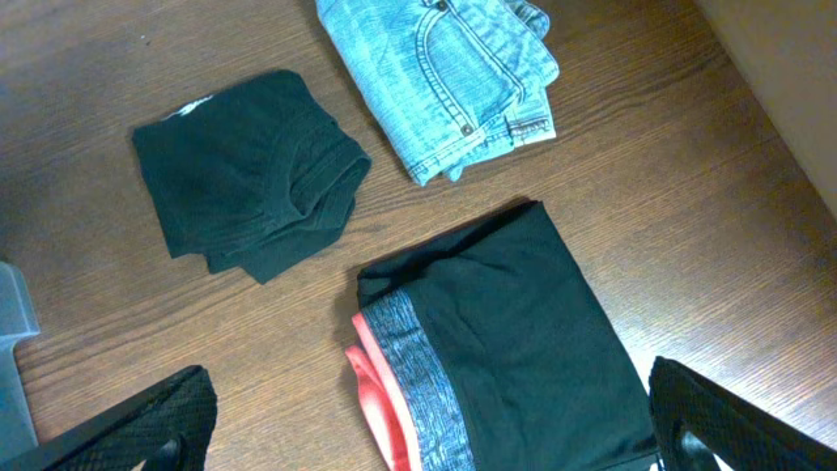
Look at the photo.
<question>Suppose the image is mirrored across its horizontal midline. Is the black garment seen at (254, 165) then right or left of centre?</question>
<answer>left</answer>
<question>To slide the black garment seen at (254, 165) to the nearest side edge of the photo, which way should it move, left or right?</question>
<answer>left</answer>
